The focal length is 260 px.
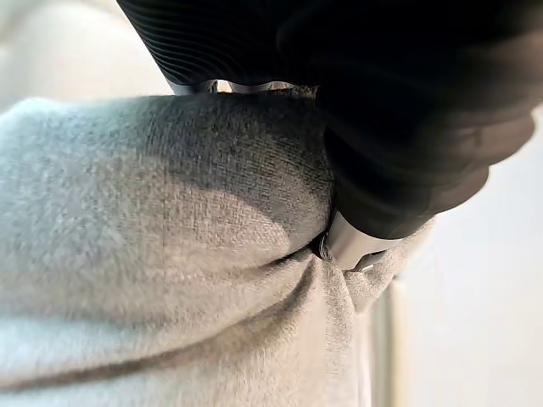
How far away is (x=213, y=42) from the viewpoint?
6.4 cm

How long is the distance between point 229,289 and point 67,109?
0.225 feet

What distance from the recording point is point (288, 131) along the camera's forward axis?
6.5 cm

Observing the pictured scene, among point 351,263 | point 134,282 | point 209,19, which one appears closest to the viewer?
point 209,19

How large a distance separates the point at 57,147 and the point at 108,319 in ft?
0.17

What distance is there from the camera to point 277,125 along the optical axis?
6.5cm

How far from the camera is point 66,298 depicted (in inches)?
3.16

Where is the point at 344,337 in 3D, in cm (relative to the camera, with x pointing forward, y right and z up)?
(10.3, 2.7, -4.7)

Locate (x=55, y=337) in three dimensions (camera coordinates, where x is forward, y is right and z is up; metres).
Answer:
(0.079, -0.066, -0.036)

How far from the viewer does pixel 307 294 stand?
3.65 inches

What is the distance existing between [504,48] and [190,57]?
0.07 metres

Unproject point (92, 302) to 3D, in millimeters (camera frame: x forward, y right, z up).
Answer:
(80, -56, -26)

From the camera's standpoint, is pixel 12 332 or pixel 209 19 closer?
pixel 209 19

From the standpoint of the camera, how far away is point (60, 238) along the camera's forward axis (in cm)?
7.8

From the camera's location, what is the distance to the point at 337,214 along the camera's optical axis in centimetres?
7.0

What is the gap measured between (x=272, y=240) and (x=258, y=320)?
30 mm

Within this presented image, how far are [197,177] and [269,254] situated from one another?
0.092 ft

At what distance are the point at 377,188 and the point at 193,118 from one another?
4.9cm

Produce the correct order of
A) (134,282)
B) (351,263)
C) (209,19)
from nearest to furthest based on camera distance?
(209,19)
(134,282)
(351,263)

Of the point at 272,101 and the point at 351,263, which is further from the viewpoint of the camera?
the point at 351,263

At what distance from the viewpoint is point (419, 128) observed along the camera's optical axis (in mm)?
47

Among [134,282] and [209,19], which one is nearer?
[209,19]

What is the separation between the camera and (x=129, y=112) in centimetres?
7.0
